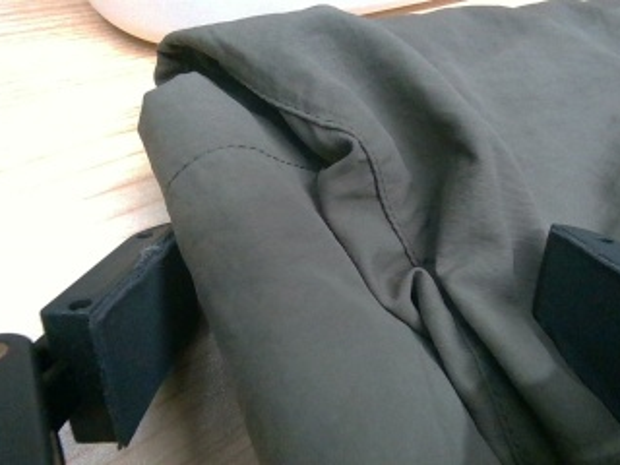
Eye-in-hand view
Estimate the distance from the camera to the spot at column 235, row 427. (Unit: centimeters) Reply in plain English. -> About 9.3 centimetres.
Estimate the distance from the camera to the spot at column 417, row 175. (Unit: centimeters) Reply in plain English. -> About 9.7 centimetres.
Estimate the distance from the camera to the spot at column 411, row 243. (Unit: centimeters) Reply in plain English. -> About 9.4 centimetres.
